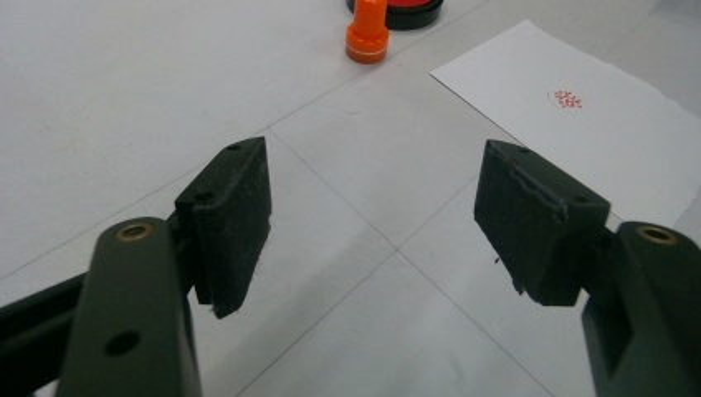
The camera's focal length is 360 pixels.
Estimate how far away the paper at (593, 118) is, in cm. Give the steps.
Actual span ~ 14.4 cm
Edge pixels: (490, 40), (693, 194)
Span in the image = sqrt((693 - 490)**2 + (194 - 40)**2) = 255 px
Depth = focal length * actual span / span in the image = 360 * 14.4 / 255 = 20.3 cm
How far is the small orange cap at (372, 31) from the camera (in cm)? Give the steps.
Actual span ~ 2.4 cm
Edge pixels: (348, 31), (387, 31)
Span in the image = 387 - 348 = 39 px
Depth = focal length * actual span / span in the image = 360 * 2.4 / 39 = 22.2 cm
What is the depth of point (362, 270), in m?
0.145
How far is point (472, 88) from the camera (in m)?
0.212
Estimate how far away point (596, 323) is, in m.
0.070
